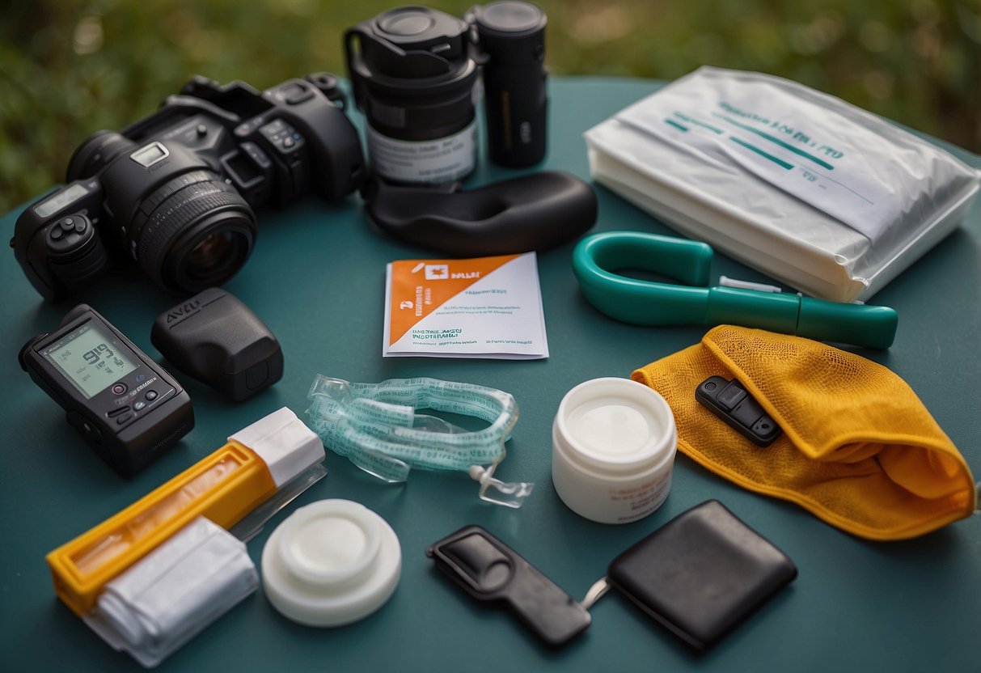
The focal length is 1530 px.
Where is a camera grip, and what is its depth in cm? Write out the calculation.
Location: (486, 214)
Edge pixels: (372, 216), (595, 212)
Apparent size = sqrt((595 - 372)^2 + (216 - 212)^2) = 223 px
True size: about 12.1 cm
Depth = focal length * true size / apparent size = 1530 * 12.1 / 223 = 83.0 cm
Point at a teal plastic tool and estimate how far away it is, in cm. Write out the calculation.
Location: (710, 299)
Edge pixels: (572, 261), (893, 335)
Apparent size = sqrt((893 - 572)^2 + (335 - 261)^2) = 329 px
True size: about 16.6 cm
Depth = focal length * true size / apparent size = 1530 * 16.6 / 329 = 77.2 cm
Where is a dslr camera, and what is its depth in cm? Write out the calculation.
Location: (189, 185)
Edge pixels: (19, 262), (345, 115)
Apparent size = sqrt((345 - 19)^2 + (262 - 115)^2) = 358 px
True size: about 18.8 cm
Depth = focal length * true size / apparent size = 1530 * 18.8 / 358 = 80.3 cm
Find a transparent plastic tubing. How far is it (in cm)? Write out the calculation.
Location: (415, 433)
Edge pixels: (311, 406), (530, 484)
Apparent size = sqrt((530 - 311)^2 + (484 - 406)^2) = 232 px
True size: about 11.0 cm
Depth = focal length * true size / apparent size = 1530 * 11.0 / 232 = 72.5 cm
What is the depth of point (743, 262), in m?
0.815
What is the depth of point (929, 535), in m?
0.685
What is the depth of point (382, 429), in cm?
72.0
